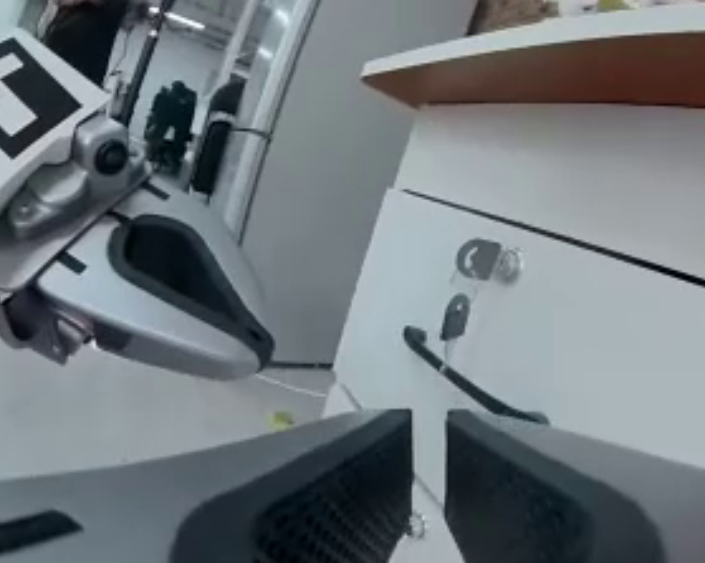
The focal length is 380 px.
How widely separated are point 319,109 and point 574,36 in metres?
1.006

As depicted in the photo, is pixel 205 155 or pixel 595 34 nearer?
pixel 595 34

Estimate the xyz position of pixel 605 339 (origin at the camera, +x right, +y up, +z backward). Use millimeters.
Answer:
(120, -32, -160)

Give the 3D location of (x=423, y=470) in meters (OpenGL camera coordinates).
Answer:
(0.044, -0.131, -0.252)

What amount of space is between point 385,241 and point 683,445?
0.858 ft

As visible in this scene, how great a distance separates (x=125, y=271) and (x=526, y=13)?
4.318 ft

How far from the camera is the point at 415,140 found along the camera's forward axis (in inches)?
12.89

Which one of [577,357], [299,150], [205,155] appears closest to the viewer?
[577,357]

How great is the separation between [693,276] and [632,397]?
0.207ft

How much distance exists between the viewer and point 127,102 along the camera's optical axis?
1.535m

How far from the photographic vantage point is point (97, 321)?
6.22 inches

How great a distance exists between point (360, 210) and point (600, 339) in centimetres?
108.2

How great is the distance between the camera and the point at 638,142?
15.2 centimetres

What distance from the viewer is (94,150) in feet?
0.541

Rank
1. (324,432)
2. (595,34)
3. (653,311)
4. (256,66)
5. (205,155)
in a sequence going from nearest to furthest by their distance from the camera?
(324,432) < (595,34) < (653,311) < (256,66) < (205,155)

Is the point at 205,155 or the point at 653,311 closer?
the point at 653,311

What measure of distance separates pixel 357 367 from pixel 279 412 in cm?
79.4

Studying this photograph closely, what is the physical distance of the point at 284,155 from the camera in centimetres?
105.0

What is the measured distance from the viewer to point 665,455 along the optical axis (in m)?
0.128

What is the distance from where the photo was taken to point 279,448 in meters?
0.084

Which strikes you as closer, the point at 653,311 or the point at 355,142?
the point at 653,311

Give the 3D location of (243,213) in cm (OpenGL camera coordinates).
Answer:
(-30.7, 18.5, -106.9)

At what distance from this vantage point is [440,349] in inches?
10.09
